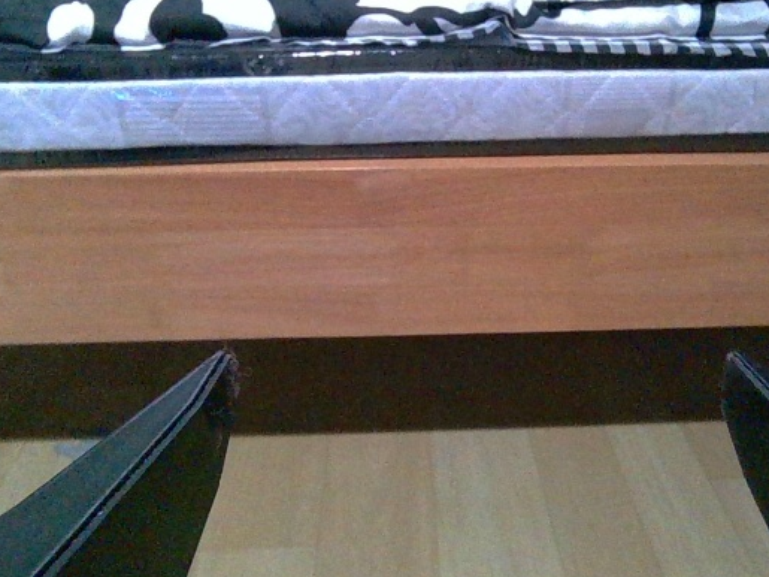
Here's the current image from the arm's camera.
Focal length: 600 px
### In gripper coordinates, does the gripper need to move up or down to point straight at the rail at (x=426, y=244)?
Down

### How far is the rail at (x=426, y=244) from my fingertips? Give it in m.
Approximately 0.391 m

